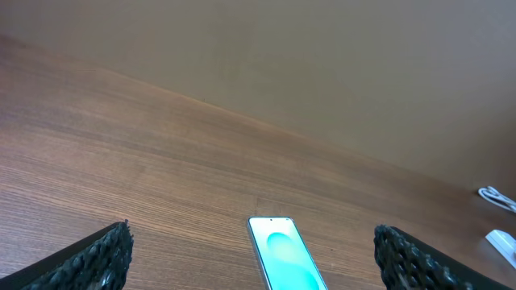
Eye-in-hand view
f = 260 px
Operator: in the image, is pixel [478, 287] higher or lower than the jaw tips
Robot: lower
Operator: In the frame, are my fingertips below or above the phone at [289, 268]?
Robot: above
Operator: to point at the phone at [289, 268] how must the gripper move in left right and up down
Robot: right 3.5 cm and down 18.2 cm
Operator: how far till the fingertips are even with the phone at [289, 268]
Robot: 13.3 cm
